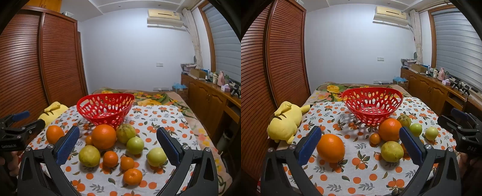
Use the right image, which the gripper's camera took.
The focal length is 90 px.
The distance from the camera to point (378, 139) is 264 mm.
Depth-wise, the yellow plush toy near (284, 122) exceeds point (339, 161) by 258 mm.
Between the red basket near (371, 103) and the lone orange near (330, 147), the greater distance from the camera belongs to the red basket.
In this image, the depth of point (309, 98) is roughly 1091 mm.
